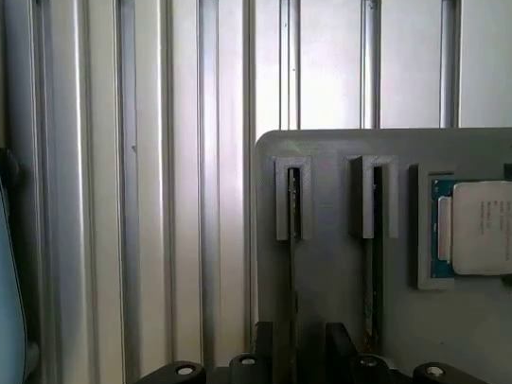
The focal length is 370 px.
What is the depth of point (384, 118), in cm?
18.5
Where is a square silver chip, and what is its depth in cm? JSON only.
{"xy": [494, 211], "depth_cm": 16.6}
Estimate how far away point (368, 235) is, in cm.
15.8
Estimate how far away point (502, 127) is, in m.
0.18
